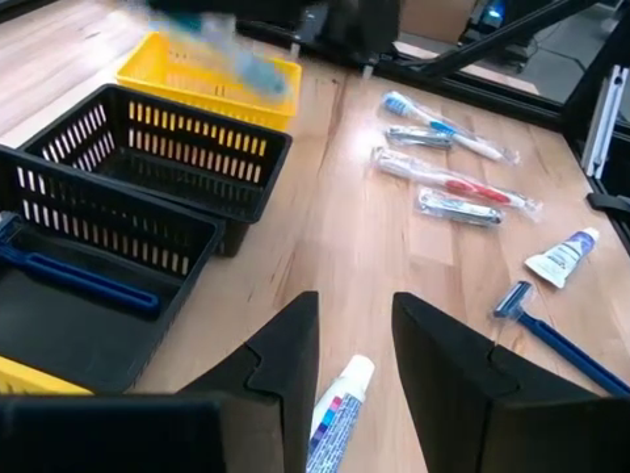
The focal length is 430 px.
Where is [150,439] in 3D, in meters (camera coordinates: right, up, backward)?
(-0.014, -0.017, -0.035)

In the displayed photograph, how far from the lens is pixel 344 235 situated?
35.4 centimetres

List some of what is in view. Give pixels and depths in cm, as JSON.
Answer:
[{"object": "blue razor", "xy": [74, 270], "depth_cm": 25.9}, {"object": "toothpaste tube", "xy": [336, 401], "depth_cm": 22.9}]

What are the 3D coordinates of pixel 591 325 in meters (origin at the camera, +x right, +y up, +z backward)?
(0.228, -0.073, -0.344)

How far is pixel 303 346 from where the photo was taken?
0.252 feet

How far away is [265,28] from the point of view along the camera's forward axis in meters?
0.61

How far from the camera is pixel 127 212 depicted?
0.26 m

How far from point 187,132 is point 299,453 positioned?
1.049ft

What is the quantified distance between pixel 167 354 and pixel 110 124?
0.671 ft

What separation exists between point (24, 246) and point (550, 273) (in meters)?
0.41

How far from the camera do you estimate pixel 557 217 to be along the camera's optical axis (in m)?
0.45

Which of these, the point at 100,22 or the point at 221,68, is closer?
the point at 221,68

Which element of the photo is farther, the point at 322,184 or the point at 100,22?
the point at 100,22

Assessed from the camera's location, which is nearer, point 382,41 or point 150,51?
point 382,41

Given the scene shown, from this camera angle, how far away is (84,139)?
0.32 meters

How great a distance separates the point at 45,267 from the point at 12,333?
0.04m

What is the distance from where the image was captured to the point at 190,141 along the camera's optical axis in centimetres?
35.5

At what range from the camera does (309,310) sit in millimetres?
93
